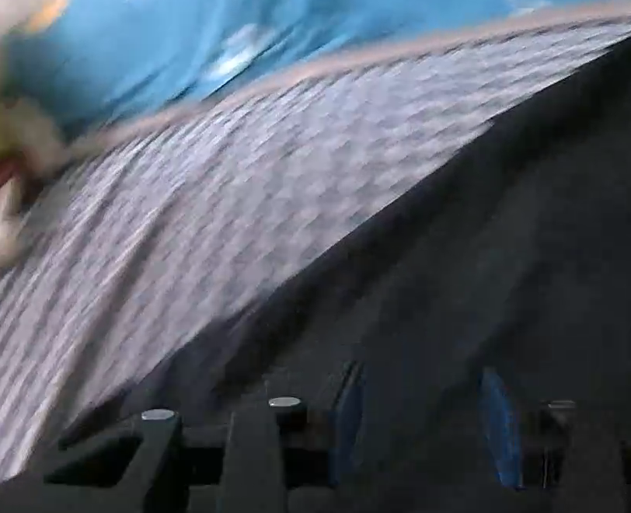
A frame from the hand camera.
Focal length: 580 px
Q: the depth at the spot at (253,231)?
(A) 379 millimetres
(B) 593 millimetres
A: (A) 379 millimetres
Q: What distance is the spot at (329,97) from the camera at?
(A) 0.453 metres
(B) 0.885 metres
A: (A) 0.453 metres
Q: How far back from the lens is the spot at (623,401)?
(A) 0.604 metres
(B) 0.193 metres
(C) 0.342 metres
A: (B) 0.193 metres
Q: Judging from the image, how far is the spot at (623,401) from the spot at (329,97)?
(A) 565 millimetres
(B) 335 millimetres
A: (B) 335 millimetres
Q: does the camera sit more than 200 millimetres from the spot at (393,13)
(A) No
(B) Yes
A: (B) Yes
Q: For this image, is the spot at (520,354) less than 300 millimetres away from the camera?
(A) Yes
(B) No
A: (A) Yes
